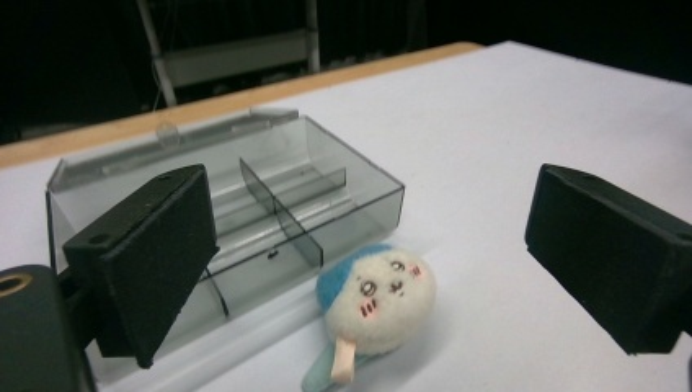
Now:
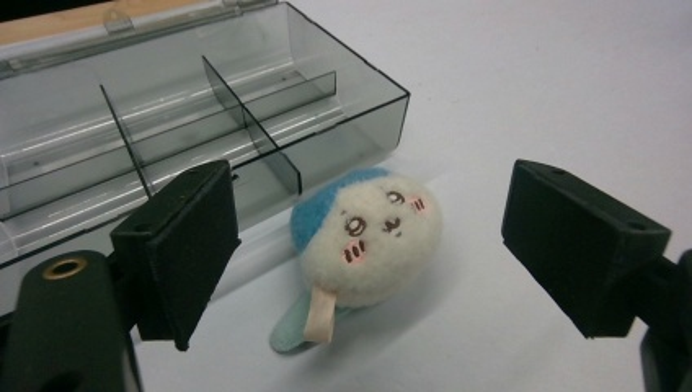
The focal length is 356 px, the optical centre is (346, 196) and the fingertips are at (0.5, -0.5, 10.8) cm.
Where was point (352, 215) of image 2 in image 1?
[366, 280]
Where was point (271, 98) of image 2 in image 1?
[295, 191]
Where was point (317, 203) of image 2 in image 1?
[337, 271]
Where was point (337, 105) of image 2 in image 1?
[346, 194]
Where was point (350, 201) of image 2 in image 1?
[363, 269]
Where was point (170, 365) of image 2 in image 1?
out of view
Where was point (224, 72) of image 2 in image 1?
[256, 170]
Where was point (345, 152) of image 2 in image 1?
[356, 232]
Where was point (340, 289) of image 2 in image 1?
[358, 338]
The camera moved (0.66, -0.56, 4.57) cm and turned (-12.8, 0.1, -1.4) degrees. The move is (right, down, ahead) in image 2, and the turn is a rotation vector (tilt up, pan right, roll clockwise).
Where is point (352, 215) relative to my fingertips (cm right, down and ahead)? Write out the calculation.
Match in image 1: (366, 280)
Lens distortion: small, but there's too little parallax to triangulate reliably
Depth by eye ≈ 13.5 cm
Right of the camera = (x - centre x) × depth / focal length = (352 - 346) × 13.5 / 356 = 0.2 cm
Down from the camera = (y - centre y) × depth / focal length = (215 - 196) × 13.5 / 356 = 0.7 cm
From the fingertips = (right, down, depth) - fingertips = (0.2, 0.7, 13.5) - (0.5, -0.5, 10.8) = (-0.3, 1.2, 2.7) cm
Between the fingers? no
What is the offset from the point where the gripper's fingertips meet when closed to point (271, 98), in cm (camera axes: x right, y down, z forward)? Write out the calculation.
Match in image 1: (295, 191)
Lens distortion: small
With the camera's turn undone = (295, 191) rotated by (12.8, -0.1, 1.4) degrees = (294, 109)
Parallax in x = 294 - 271 = 23 px
Pixels from centre = 294 - 346 = -52 px
Depth = (focal length × move right - pixels from centre × move ahead) / parallax = (356 × 0.66 - (-52) × 4.57) / 23 = (234.96 - (-237.64)) / 23 = 472.6 / 23 = 20.5 cm
Right of the camera = (x - centre x) × depth / focal length = (271 - 346) × 20.5 / 356 = -4.3 cm
Down from the camera = (y - centre y) × depth / focal length = (98 - 196) × 20.5 / 356 = -5.6 cm
From the fingertips = (right, down, depth) - fingertips = (-4.3, -5.6, 20.5) - (0.5, -0.5, 10.8) = (-4.8, -5.1, 9.7) cm
Between the fingers? no
